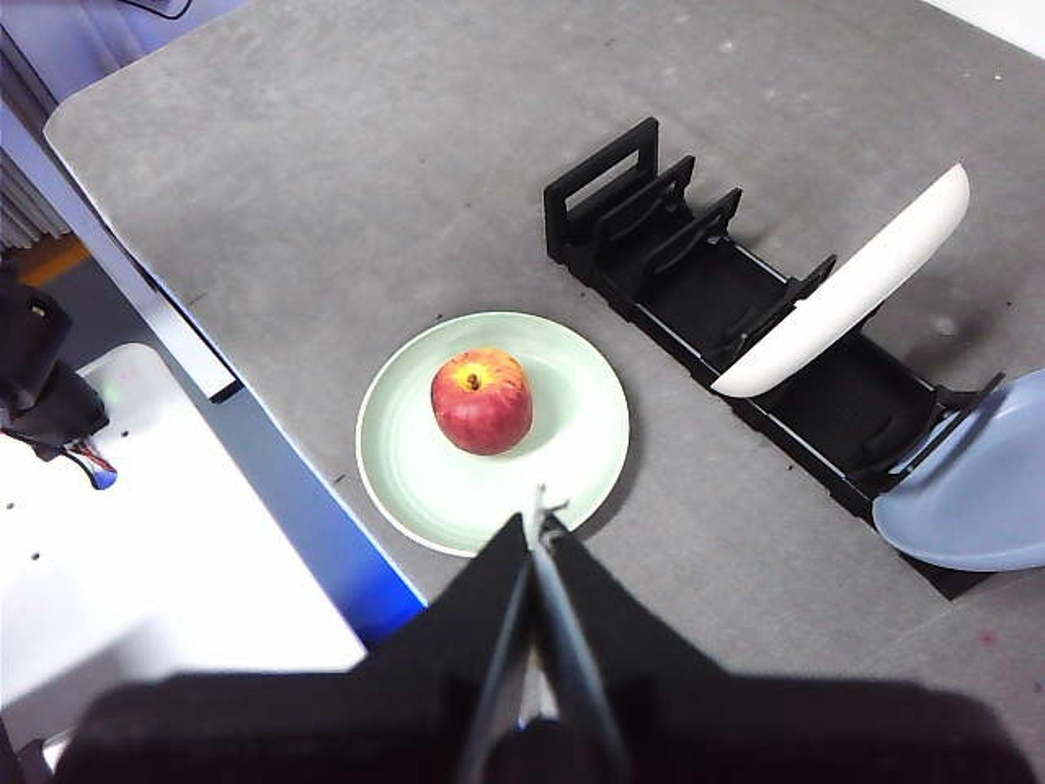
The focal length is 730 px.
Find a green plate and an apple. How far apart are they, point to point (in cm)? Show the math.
Green plate: pixel (448, 497), depth ≈ 52.8 cm
Apple: pixel (480, 391), depth ≈ 49.8 cm
Gap in the image plane ≈ 8.1 cm
Depth gap = 52.8 - 49.8 = 3.0 cm
Distance = √(gap in the image plane² + depth gap²) = √(8.1² + 3.0²) = 8.6 cm
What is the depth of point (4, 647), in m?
0.490
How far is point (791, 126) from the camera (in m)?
0.705
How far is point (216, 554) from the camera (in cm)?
52.0
